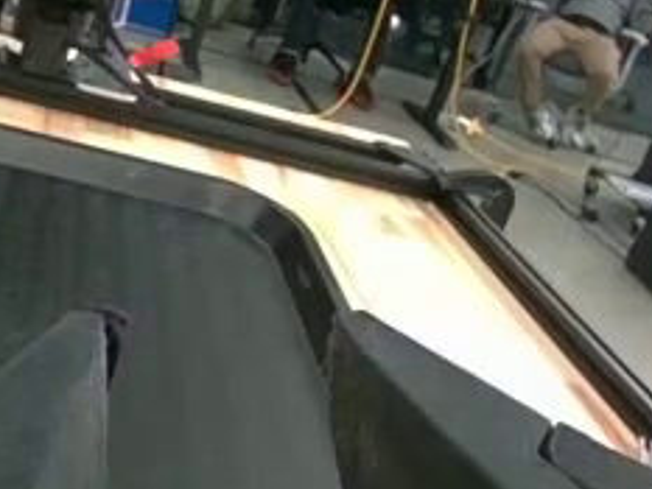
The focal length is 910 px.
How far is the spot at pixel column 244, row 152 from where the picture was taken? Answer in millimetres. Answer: 789 millimetres
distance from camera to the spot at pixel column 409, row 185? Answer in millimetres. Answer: 840 millimetres
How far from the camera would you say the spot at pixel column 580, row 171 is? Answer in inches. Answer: 190.8 inches
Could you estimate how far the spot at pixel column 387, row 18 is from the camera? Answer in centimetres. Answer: 443.0 centimetres
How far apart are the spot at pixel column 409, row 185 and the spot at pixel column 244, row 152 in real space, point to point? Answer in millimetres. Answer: 154 millimetres
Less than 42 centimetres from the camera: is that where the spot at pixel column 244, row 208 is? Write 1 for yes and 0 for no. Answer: 0
